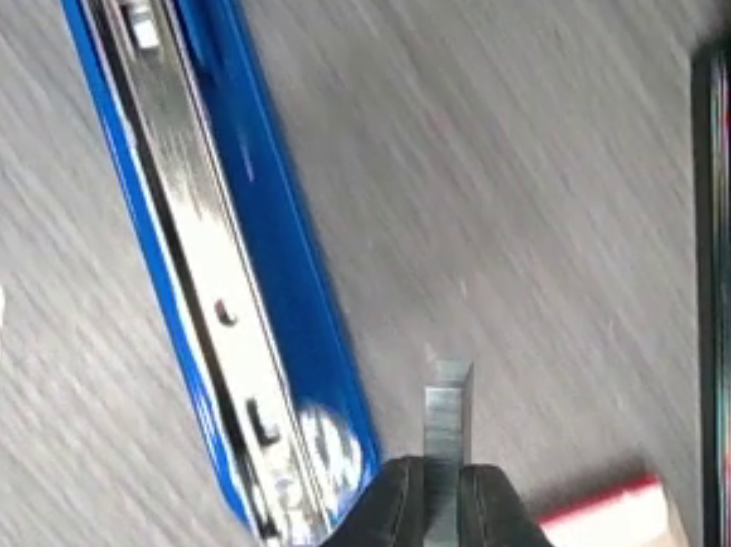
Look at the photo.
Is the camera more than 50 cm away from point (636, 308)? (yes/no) no
